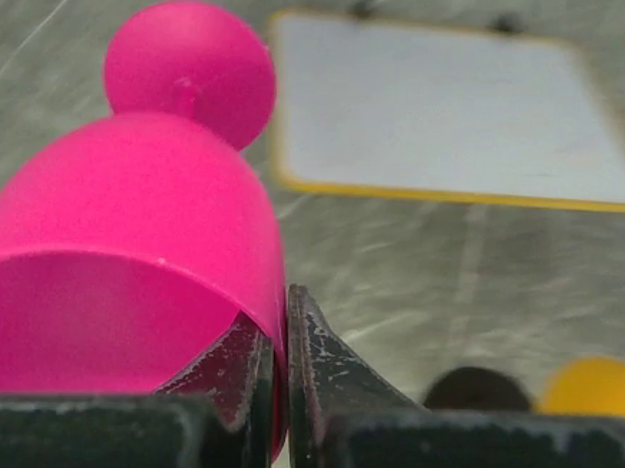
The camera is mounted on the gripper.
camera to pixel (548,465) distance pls about 34 millimetres
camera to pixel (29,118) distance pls about 482 millimetres
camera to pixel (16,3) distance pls about 487 millimetres
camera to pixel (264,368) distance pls about 96 millimetres
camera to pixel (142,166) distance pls about 119 millimetres
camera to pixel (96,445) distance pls about 33 millimetres
